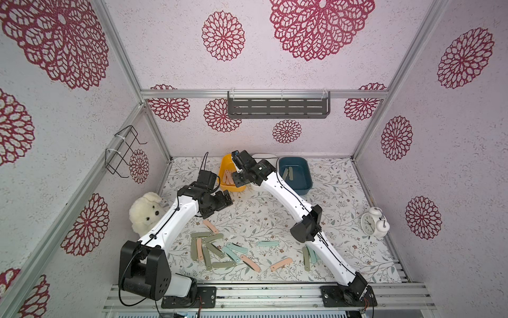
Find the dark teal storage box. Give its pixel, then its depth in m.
(299, 166), 1.172 m
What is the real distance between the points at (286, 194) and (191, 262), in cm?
52.6
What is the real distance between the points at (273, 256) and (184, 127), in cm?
82.1
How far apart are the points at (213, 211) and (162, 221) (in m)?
0.27
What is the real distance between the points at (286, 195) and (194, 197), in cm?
28.8
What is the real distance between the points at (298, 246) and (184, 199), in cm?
57.0
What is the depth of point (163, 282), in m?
0.45
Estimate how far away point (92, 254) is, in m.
0.69
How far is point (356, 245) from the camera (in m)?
0.89
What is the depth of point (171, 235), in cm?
47.8
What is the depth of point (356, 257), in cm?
85.6
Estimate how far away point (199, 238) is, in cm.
90.5
